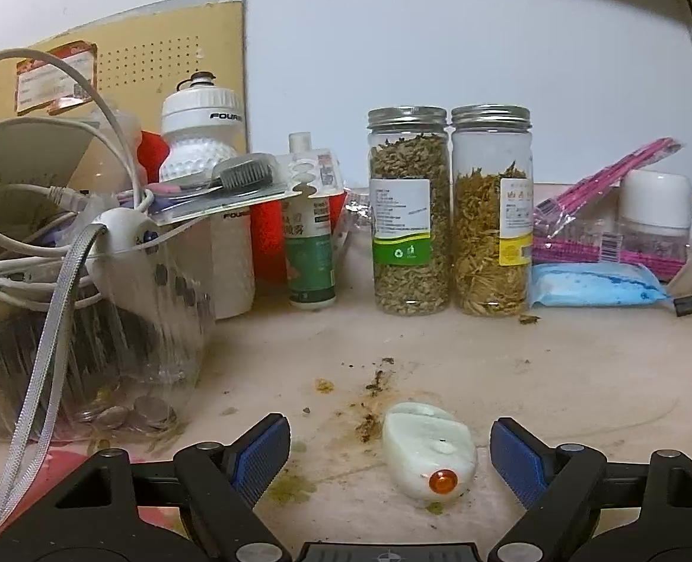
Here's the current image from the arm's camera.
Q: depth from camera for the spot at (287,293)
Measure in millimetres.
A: Close to 389 mm.
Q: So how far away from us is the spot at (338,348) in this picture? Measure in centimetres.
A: Estimated at 27.0 cm.
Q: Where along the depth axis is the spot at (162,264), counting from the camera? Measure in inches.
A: Approximately 7.4 in.
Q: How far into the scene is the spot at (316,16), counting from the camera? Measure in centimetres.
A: Its depth is about 42.5 cm.
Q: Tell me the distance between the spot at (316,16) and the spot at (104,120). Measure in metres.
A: About 0.253 m, straight-line.
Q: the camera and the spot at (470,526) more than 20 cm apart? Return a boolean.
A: false
